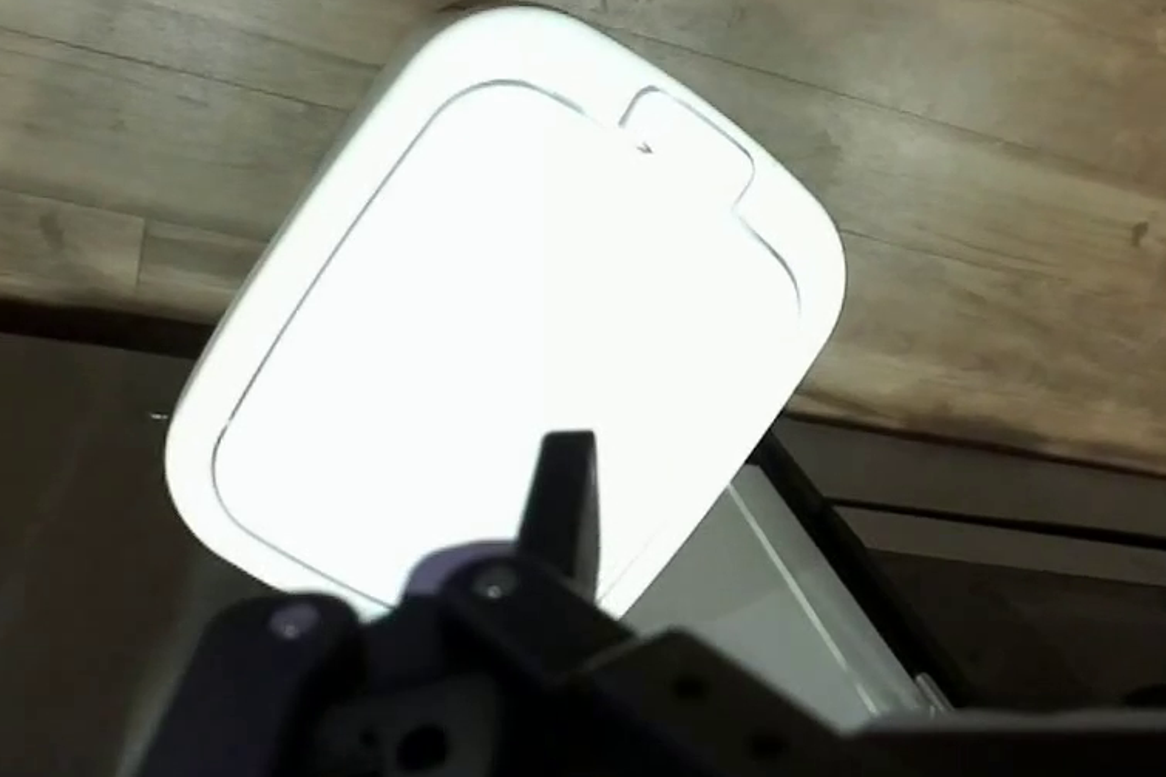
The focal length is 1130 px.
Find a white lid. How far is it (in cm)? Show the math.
Pixel: (550, 266)
Endpoints: (294, 215), (715, 497)
Apparent size = sqrt((715 - 294)**2 + (497 - 215)**2) = 507 px
Physical size ~ 31.4 cm
Distance = focal length * physical size / apparent size = 1130 * 31.4 / 507 = 70.0 cm
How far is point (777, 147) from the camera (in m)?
1.298
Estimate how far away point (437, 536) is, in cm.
70.0
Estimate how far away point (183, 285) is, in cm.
118.3
